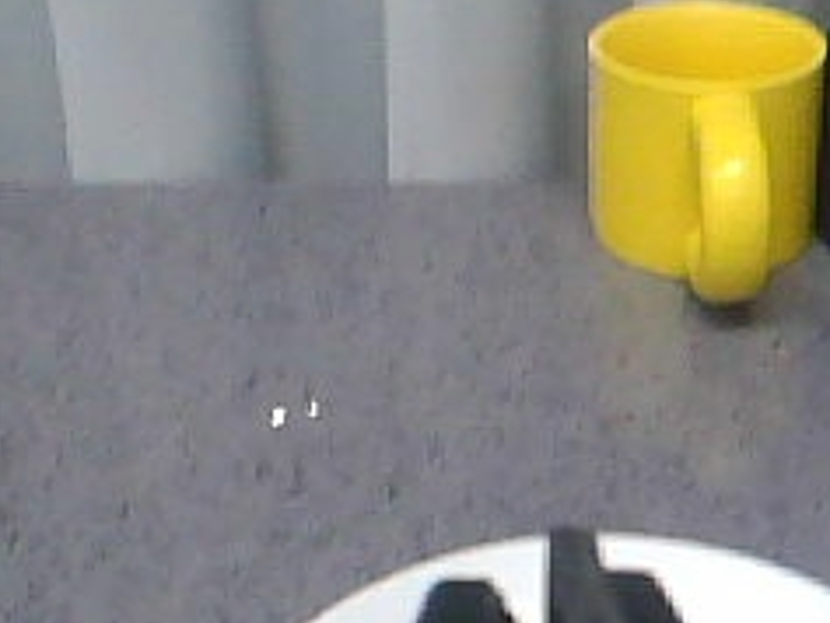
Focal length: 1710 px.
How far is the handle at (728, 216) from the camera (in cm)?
60.3
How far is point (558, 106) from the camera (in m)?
0.731
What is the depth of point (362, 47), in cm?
73.1
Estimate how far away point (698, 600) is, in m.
0.462
